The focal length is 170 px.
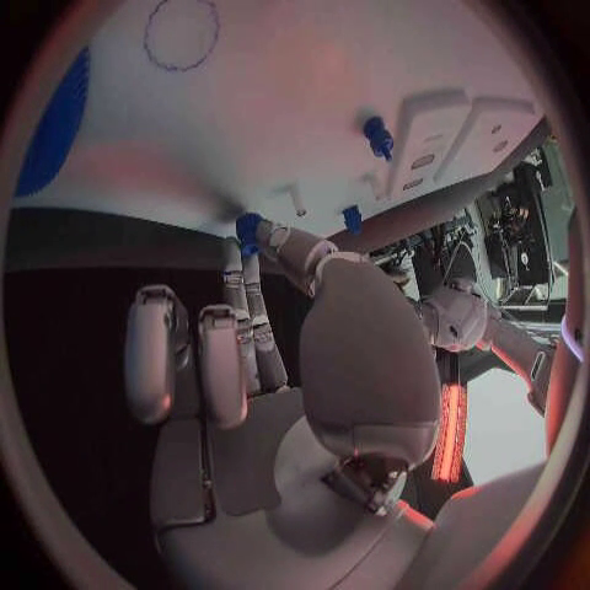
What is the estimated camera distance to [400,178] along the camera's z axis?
0.124m

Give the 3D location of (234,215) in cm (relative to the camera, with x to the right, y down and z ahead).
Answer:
(-4.6, -5.2, 12.4)

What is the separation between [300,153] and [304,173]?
0.064 feet

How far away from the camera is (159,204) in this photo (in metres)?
0.076

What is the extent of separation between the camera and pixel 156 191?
67mm

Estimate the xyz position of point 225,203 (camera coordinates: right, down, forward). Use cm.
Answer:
(-4.7, -5.2, 10.6)

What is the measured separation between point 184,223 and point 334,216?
16.3 cm

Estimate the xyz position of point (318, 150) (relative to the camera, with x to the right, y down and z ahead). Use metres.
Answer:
(0.017, -0.073, 0.088)

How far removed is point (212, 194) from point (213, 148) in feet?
0.105

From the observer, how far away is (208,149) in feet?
0.205

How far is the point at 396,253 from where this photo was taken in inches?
52.07

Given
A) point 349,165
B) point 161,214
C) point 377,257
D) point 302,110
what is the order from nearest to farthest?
1. point 302,110
2. point 161,214
3. point 349,165
4. point 377,257

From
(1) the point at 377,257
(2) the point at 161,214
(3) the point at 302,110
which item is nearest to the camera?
(3) the point at 302,110

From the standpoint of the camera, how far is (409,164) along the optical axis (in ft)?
0.335

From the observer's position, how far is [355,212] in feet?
0.568

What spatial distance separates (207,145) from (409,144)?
0.130 meters

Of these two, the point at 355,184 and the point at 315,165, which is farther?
the point at 355,184

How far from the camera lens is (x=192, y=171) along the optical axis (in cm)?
7.0

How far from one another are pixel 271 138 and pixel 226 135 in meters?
0.023

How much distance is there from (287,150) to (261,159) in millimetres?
15

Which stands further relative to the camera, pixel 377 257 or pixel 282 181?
pixel 377 257

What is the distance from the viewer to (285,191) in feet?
0.389

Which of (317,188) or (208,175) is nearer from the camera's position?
(208,175)
